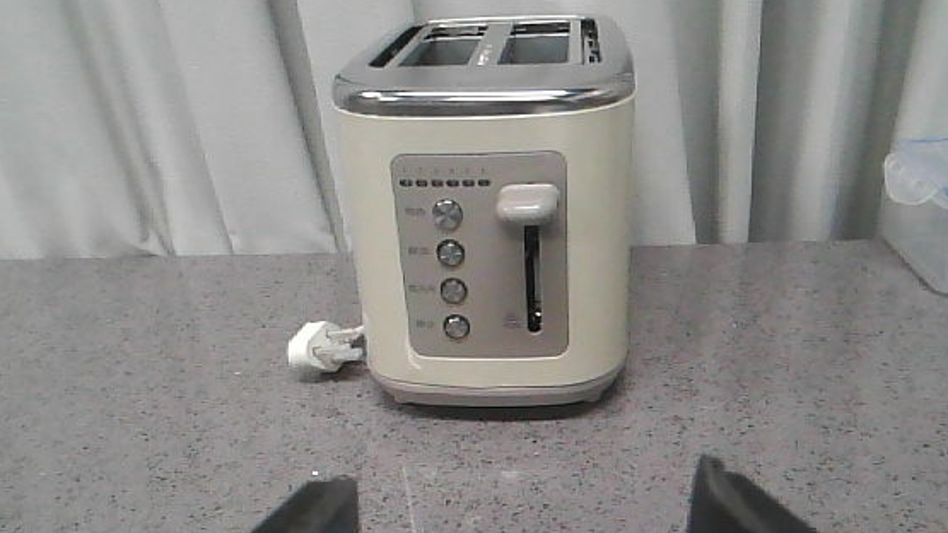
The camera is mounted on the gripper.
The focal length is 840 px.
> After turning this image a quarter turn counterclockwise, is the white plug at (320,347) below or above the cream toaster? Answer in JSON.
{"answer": "below"}
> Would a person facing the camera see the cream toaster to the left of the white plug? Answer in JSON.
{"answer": "yes"}
